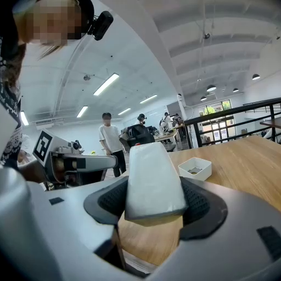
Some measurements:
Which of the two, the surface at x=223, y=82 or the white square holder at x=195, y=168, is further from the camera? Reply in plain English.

Between the surface at x=223, y=82 and the white square holder at x=195, y=168, the object deeper in the scene is the surface at x=223, y=82.

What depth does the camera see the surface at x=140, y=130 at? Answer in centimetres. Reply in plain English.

Measured from the camera, the surface at x=140, y=130 is 105cm away.

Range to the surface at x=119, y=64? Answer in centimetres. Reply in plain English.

From where the picture was taken, the surface at x=119, y=64 is about 239cm away.

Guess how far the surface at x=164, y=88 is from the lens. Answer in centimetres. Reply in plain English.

Measured from the camera, the surface at x=164, y=88 is 459cm away.

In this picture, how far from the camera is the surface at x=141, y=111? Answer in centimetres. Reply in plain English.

The surface at x=141, y=111 lies at roughly 595cm from the camera.

